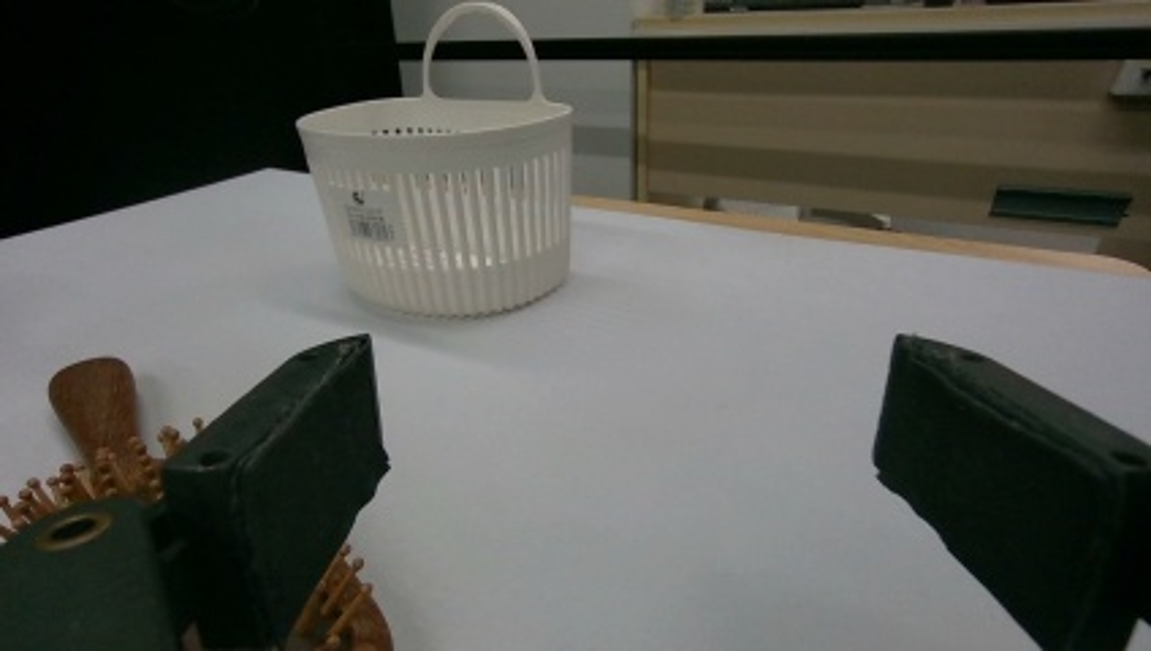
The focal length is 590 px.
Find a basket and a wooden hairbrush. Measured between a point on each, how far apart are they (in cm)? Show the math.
Basket: pixel (441, 172), depth ≈ 28.3 cm
Wooden hairbrush: pixel (340, 622), depth ≈ 14.9 cm
Difference in the image plane ≈ 14.9 cm
Depth difference = 28.3 - 14.9 = 13.4 cm
Distance = √(difference in the image plane² + depth difference²) = √(14.9² + 13.4²) = 20.0 cm
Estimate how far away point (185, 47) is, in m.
1.314
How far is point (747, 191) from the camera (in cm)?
146.8
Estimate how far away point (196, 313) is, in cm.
35.0
